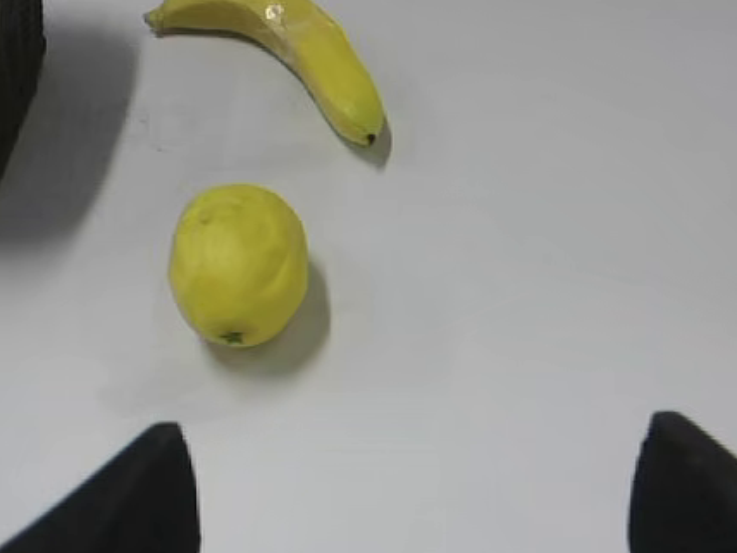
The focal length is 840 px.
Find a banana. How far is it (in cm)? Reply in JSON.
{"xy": [288, 43], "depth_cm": 49.6}
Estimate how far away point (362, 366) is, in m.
0.40
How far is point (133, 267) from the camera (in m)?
0.43
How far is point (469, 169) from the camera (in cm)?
47.2
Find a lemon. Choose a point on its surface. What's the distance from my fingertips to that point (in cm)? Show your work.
Where the fingertips would meet: pixel (421, 490), depth: about 12.1 cm
Lemon: pixel (236, 264), depth: about 36.0 cm
Forward = object depth - fingertip depth = 36.0 - 12.1 = 23.9 cm
Right of the fingertips: about -8.1 cm
Down from the fingertips: about -4.6 cm
Straight-line distance = sqrt(forward^2 + right^2 + down^2) = sqrt(23.9^2 + (-8.1)^2 + (-4.6)^2) = 25.7 cm
